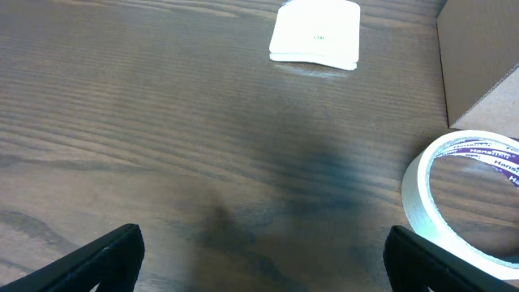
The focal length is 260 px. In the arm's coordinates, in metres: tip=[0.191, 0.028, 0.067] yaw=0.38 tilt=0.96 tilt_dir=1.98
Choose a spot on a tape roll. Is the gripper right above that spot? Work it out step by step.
Tape roll: pixel (491, 148)
Where the gripper would land: (263, 261)
Error right in the image ≈ 0.154 m
Error up in the image ≈ 0.069 m
Image right, in the arm's axes = (cos(yaw), sin(yaw)) = (cos(0.38), sin(0.38)) = (0.929, 0.371)
Image up, in the arm's axes = (-sin(yaw), cos(yaw)) = (-0.371, 0.929)
Move = error right × image right + error up × image up = 0.154 × (0.929, 0.371) + 0.069 × (-0.371, 0.929) = (0.117, 0.121) m
New position = tip + move = (0.191, 0.028) + (0.117, 0.121) = (0.308, 0.149) m
Length of the move = √(0.117² + 0.121²) = 0.168 m
Lined up (within 0.02 m)? 0.168 ≥ 0.02, so no
